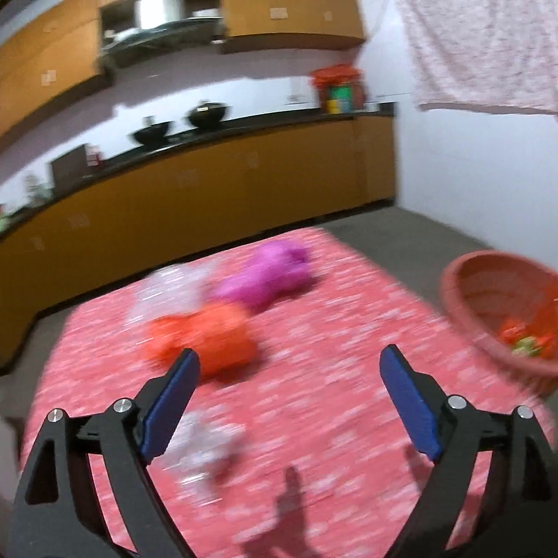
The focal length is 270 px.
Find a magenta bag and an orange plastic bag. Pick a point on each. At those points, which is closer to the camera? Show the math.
Magenta bag: pixel (271, 275), depth ≈ 33.6 cm
Orange plastic bag: pixel (209, 335), depth ≈ 23.0 cm
Depths: 23.0 < 33.6
Closer to the camera: orange plastic bag
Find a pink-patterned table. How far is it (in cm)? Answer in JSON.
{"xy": [334, 309], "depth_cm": 31.8}
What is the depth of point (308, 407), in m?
0.210
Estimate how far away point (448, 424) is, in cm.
6.0
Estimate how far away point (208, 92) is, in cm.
160.6
